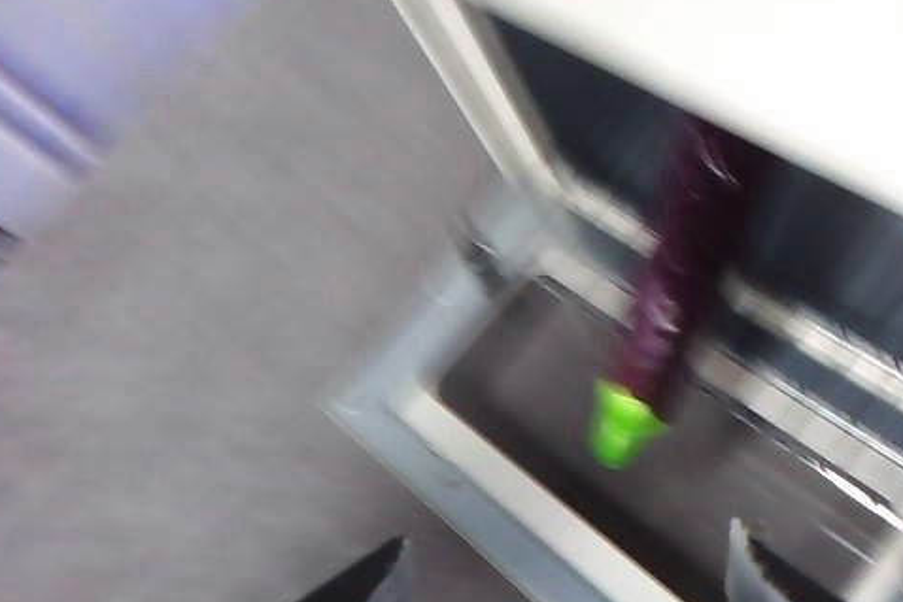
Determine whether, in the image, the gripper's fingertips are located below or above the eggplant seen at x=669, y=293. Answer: below
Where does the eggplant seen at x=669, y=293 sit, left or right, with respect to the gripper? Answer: right
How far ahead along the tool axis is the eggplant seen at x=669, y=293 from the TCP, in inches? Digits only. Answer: 8.6
